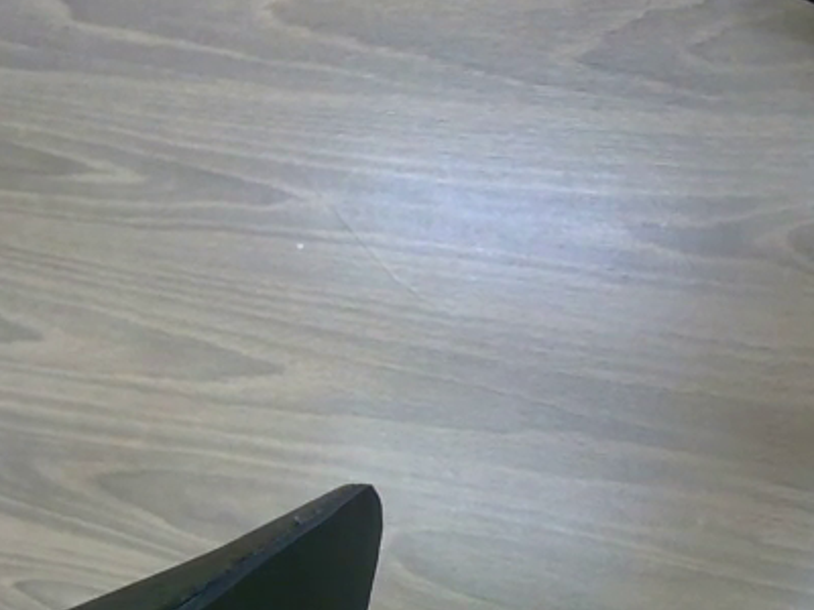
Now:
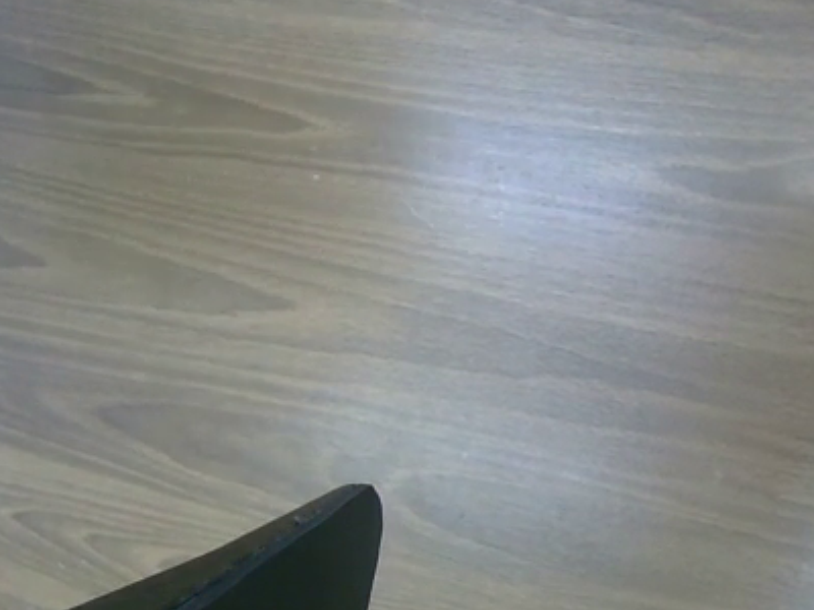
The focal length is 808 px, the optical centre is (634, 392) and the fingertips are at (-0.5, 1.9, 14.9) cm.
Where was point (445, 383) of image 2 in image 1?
[432, 441]
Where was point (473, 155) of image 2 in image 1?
[450, 220]
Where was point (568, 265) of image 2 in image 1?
[547, 322]
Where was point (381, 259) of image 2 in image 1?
[365, 322]
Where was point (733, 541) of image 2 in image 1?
[719, 586]
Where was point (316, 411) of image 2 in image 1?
[307, 472]
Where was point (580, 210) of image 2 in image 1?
[556, 269]
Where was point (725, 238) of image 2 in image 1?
[696, 291]
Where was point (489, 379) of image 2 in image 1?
[475, 435]
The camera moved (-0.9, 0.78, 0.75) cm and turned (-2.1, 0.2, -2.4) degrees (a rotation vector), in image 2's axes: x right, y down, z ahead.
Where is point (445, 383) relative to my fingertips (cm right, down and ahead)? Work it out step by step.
Same point in image 1: (432, 441)
Lens distortion: small
With the camera's turn undone = (432, 441) rotated by (2.1, -0.2, 2.4) degrees = (428, 403)
Disparity in y = 403 - 383 = 20 px
Pixels from centre = 403 - 392 = 11 px
Depth = (focal length * move down - pixels from centre * move ahead) / disparity = (808 * 0.78 - 11 * 0.75) / 20 = (630.24 - 8.25) / 20 = 621.99 / 20 = 31.1 cm
Right of the camera = (x - centre x) * depth / focal length = (445 - 634) * 31.1 / 808 = -7.3 cm
Down from the camera = (y - centre y) * depth / focal length = (383 - 392) * 31.1 / 808 = -0.3 cm
Offset = (right, down, depth) - fingertips = (-7.3, -0.3, 31.1) - (-0.5, 1.9, 14.9) = (-6.8, -2.2, 16.2) cm
Between the fingers? no
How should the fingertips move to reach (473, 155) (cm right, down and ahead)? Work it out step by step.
Same point in image 1: (450, 220)
Lens distortion: small
With the camera's turn undone = (450, 220) rotated by (2.1, -0.2, 2.4) degrees = (453, 181)
Disparity in y = 181 - 155 = 26 px
Pixels from centre = 181 - 392 = -211 px
Depth = (focal length * move down - pixels from centre * move ahead) / disparity = (808 * 0.78 - (-211) * 0.75) / 26 = (630.24 - (-158.25)) / 26 = 788.49 / 26 = 30.3 cm
Right of the camera = (x - centre x) * depth / focal length = (473 - 634) * 30.3 / 808 = -6.0 cm
Down from the camera = (y - centre y) * depth / focal length = (155 - 392) * 30.3 / 808 = -8.9 cm
Offset = (right, down, depth) - fingertips = (-6.0, -8.9, 30.3) - (-0.5, 1.9, 14.9) = (-5.5, -10.8, 15.4) cm
Between the fingers? no
